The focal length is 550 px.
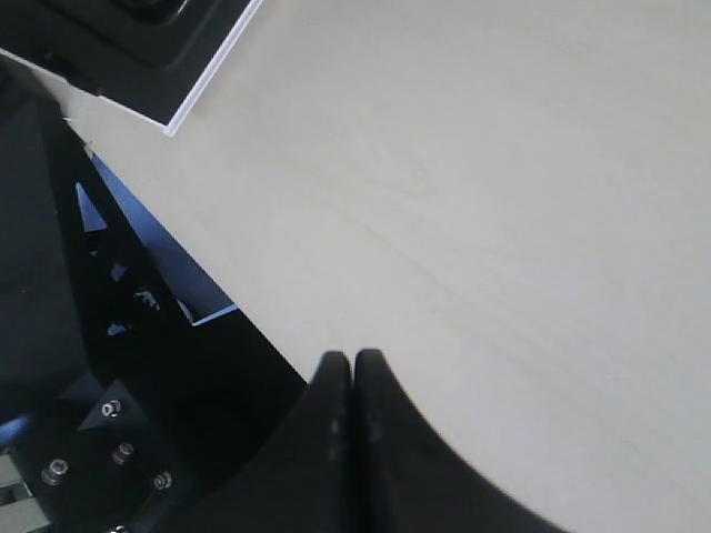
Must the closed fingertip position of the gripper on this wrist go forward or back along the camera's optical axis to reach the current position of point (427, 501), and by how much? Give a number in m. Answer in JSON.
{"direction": "back", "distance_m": 0.055}

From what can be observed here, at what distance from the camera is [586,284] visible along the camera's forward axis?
0.26 meters

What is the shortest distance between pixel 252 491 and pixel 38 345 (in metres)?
0.46

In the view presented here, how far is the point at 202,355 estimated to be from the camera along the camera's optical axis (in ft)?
1.59

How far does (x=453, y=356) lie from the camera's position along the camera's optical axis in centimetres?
27.7

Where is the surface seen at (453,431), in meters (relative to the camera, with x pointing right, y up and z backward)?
(0.049, -0.093, -0.272)

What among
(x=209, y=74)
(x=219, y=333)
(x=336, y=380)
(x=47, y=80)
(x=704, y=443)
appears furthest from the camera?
(x=219, y=333)

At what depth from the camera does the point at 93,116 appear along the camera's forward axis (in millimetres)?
412

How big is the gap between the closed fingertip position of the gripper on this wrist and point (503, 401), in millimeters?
167

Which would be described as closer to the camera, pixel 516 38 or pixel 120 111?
pixel 516 38

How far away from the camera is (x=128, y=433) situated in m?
0.28

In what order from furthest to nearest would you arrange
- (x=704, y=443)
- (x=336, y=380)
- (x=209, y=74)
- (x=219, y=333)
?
1. (x=219, y=333)
2. (x=209, y=74)
3. (x=704, y=443)
4. (x=336, y=380)

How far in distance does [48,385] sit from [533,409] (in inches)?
15.73

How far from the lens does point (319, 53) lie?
33.9 centimetres

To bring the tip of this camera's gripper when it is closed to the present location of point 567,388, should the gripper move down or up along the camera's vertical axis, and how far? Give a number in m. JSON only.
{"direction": "down", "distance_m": 0.035}

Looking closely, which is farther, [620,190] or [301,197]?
[301,197]

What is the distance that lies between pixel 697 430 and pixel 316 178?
0.23 meters

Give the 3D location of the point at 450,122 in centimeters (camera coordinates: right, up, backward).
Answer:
(5.3, 6.5, -29.8)

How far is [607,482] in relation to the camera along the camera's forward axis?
0.24 m

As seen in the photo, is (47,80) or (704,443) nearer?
(704,443)

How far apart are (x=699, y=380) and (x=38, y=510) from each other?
11.06 inches

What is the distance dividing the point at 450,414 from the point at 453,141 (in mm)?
142

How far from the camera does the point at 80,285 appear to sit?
17.50 inches

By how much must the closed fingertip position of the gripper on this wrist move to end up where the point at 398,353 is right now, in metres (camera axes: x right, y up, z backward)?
(0.024, -0.027, -0.169)

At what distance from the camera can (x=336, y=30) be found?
336 millimetres

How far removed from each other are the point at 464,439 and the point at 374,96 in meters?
0.19

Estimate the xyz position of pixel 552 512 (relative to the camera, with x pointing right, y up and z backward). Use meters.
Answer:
(0.089, -0.121, -0.248)
